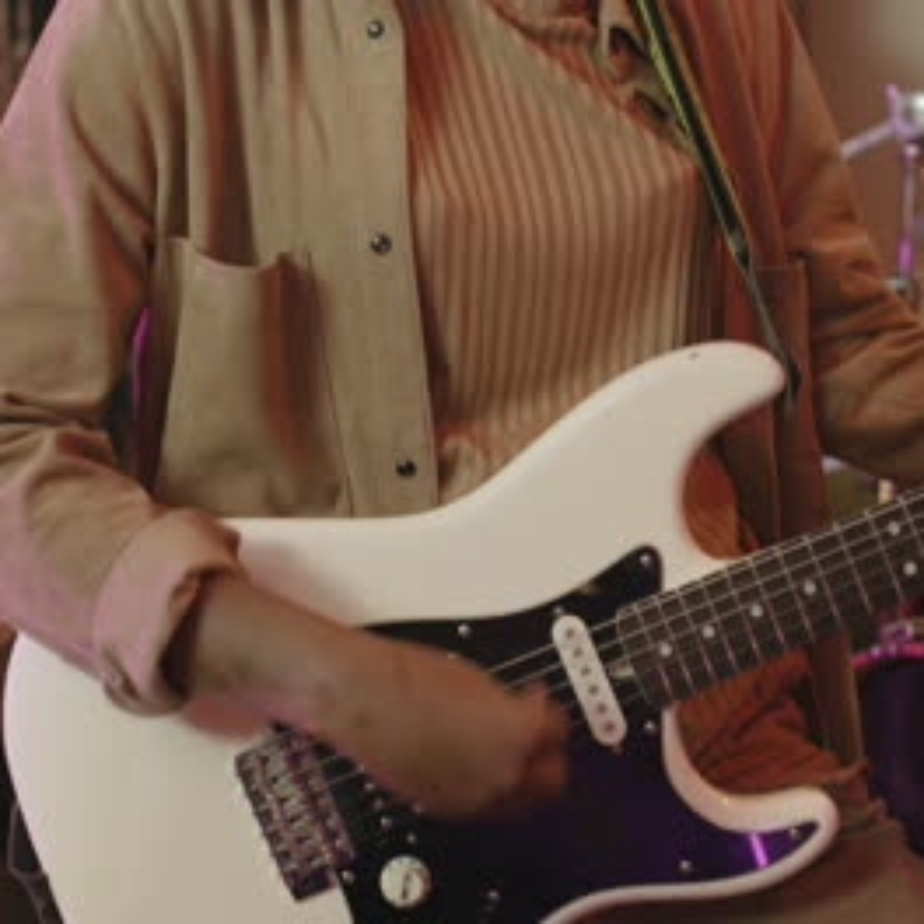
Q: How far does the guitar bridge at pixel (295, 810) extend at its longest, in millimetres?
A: 82 mm
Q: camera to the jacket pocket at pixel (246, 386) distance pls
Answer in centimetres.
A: 122.0 cm
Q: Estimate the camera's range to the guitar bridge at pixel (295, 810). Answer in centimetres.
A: 119.7 cm
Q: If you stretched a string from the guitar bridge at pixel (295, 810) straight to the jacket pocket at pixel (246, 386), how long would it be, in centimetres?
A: 21.3 cm
